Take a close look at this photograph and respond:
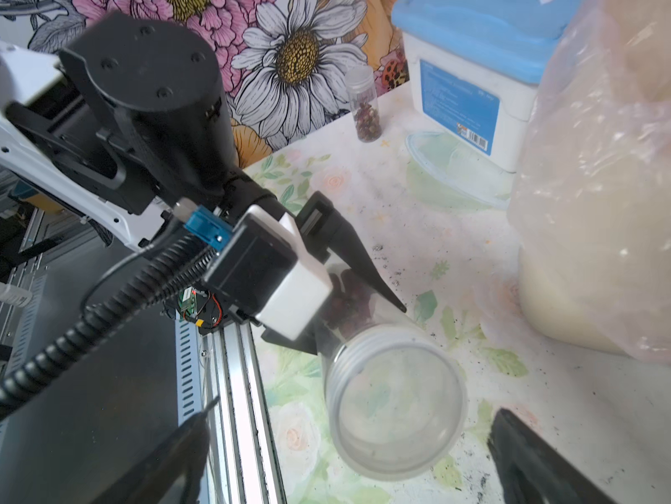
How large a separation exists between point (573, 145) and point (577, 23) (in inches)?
4.37

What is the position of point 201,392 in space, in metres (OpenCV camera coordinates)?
(-0.202, 0.199, 0.430)

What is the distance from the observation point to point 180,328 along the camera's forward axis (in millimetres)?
502

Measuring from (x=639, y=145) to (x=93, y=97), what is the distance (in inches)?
10.82

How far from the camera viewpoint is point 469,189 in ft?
1.549

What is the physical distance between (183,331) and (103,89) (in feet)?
1.436

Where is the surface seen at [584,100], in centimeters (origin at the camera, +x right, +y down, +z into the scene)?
(14.9, -8.4, 16.4)

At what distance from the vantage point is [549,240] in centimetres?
18.8

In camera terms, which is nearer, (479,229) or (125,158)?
(125,158)

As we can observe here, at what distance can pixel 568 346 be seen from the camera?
12.70 inches

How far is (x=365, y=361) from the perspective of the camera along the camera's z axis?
0.098 m

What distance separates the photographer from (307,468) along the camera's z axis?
340 millimetres

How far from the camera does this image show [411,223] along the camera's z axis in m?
0.471

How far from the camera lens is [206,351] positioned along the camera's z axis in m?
0.464

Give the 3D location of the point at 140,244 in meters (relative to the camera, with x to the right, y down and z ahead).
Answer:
(-0.259, -0.008, 0.389)

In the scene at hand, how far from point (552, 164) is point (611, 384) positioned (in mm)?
281

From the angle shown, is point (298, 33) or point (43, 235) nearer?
point (298, 33)

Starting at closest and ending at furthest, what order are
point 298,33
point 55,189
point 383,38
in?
point 55,189, point 298,33, point 383,38

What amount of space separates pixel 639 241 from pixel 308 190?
1.654ft

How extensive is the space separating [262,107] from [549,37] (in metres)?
0.520

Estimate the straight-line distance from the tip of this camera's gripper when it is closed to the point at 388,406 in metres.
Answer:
0.020

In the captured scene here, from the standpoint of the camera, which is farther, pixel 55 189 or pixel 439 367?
pixel 55 189

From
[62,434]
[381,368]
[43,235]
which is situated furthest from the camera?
[43,235]

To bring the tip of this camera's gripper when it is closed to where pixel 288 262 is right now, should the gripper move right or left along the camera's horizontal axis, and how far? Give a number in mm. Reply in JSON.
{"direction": "left", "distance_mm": 23}

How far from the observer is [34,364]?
9.3 cm

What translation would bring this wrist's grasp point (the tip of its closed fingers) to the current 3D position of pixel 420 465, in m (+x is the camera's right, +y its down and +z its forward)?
(0.028, 0.023, 0.012)

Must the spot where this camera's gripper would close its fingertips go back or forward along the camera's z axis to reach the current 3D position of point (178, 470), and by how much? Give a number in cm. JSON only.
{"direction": "back", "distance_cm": 1.7}
